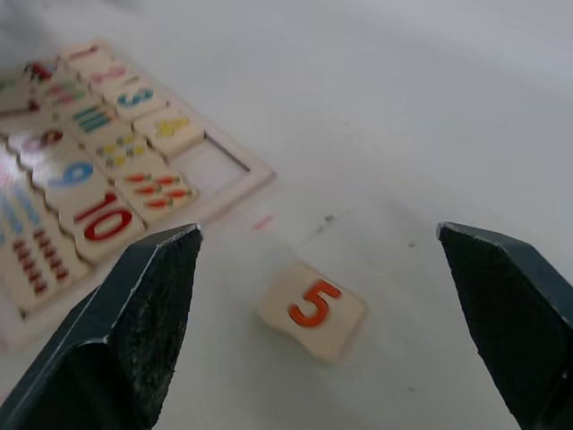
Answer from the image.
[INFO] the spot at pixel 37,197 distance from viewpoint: 16.5 centimetres.
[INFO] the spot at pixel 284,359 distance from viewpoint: 12.4 centimetres.
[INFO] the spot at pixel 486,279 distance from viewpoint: 7.8 centimetres.
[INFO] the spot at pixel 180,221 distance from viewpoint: 15.9 centimetres.
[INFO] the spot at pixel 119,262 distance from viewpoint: 6.9 centimetres.
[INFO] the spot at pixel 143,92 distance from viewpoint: 21.9 centimetres.
